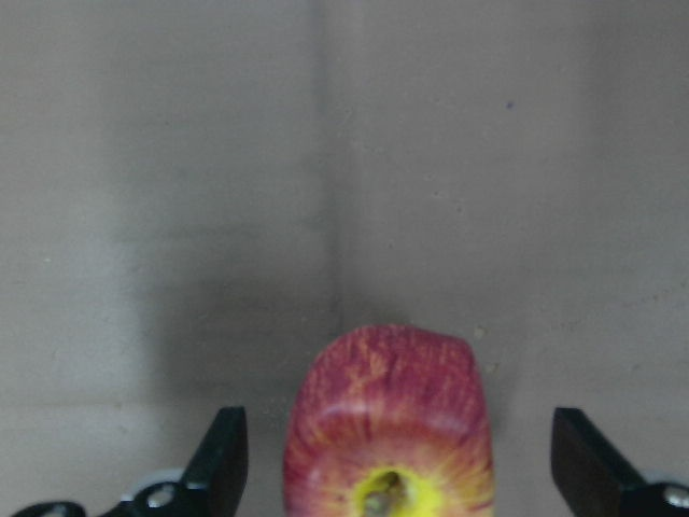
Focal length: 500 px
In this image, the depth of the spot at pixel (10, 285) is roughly 187 mm.
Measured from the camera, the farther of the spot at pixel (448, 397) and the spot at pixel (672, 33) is the spot at pixel (672, 33).
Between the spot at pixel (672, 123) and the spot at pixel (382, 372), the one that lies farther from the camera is the spot at pixel (672, 123).
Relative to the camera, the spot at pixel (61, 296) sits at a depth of 187 mm.
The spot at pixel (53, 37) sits 168 mm from the camera.
